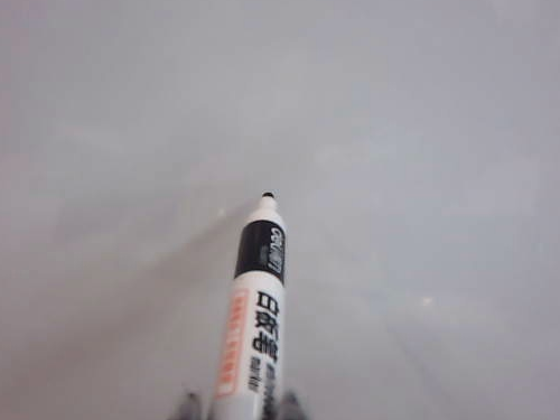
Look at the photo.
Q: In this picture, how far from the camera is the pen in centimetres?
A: About 11.5 cm.
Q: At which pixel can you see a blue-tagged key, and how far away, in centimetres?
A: No blue-tagged key in this image.
